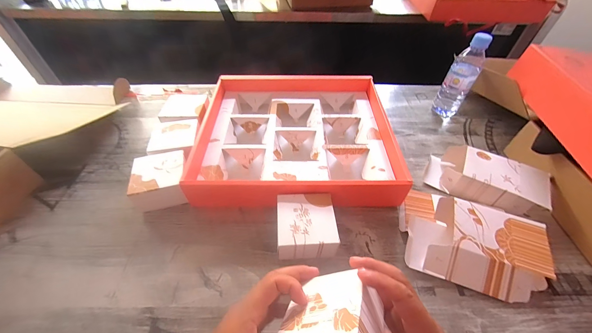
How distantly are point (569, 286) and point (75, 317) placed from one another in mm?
688

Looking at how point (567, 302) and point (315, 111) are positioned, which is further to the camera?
point (315, 111)

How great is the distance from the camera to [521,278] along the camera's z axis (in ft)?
1.17

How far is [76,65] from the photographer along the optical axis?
3.891ft

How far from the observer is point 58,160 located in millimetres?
503

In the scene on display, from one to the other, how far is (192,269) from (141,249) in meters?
0.10

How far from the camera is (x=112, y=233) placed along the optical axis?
417 mm

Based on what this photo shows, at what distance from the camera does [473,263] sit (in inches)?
14.25

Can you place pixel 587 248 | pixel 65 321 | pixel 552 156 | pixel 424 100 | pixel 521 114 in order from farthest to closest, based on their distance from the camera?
1. pixel 424 100
2. pixel 521 114
3. pixel 552 156
4. pixel 587 248
5. pixel 65 321

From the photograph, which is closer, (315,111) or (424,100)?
(315,111)

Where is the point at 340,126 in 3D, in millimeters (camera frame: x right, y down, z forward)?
(99, -89, 560)

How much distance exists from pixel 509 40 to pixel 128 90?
136.5 cm

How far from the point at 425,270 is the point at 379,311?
5.91 inches

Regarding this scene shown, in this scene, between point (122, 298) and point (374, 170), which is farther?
point (374, 170)

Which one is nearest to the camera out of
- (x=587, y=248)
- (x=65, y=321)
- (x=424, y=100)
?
(x=65, y=321)

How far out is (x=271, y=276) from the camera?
0.875 feet

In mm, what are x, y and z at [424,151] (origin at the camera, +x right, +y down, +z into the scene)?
(274, -31, 537)

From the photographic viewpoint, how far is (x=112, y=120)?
59.2 cm

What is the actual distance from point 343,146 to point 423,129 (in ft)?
0.76

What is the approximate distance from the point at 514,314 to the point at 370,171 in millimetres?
278

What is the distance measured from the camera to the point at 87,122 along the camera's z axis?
0.55m

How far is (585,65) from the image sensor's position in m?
0.44

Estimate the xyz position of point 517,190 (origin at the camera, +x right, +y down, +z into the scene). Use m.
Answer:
(0.364, 0.040, 0.415)
